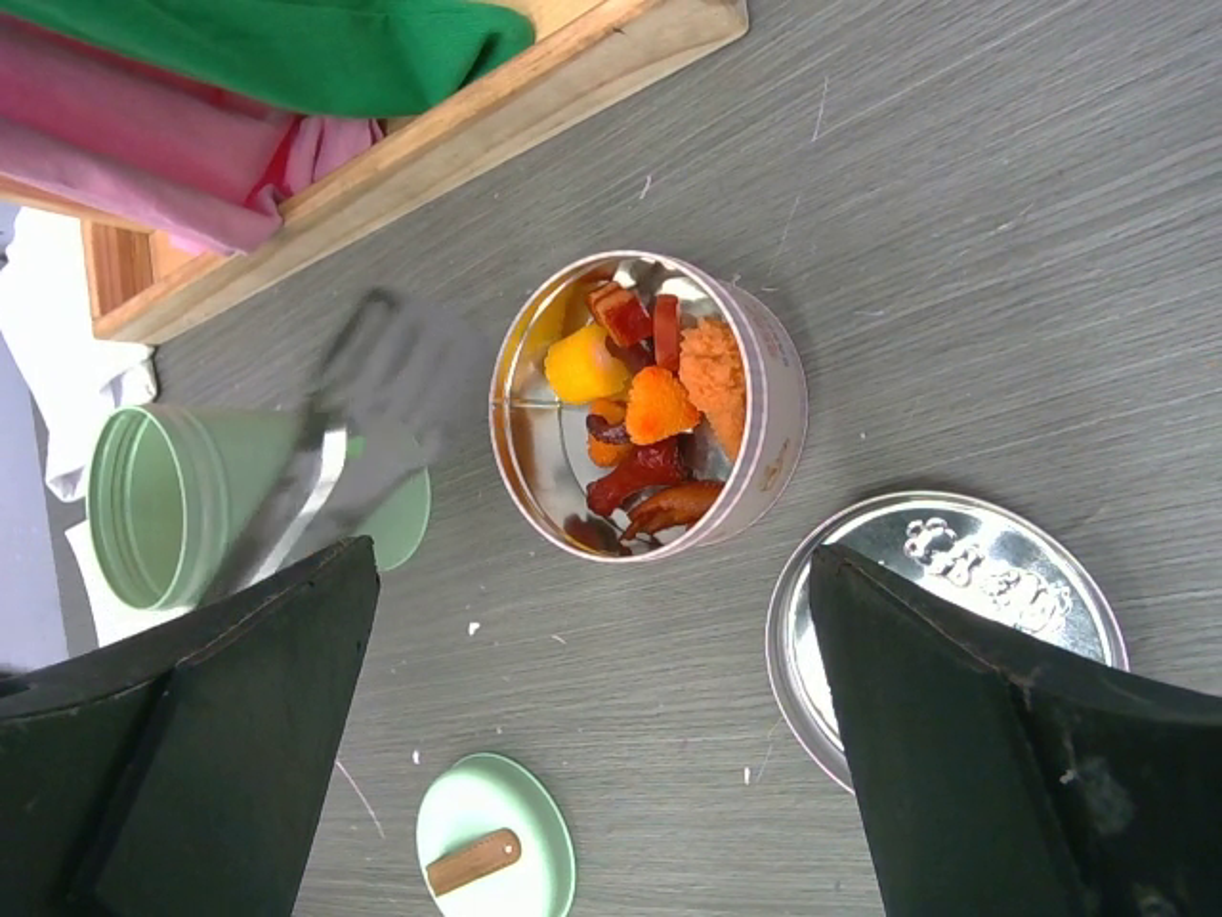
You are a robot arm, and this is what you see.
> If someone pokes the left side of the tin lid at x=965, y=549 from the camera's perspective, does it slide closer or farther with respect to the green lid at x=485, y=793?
farther
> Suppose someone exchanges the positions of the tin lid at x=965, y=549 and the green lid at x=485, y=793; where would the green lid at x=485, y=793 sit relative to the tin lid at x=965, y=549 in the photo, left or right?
right
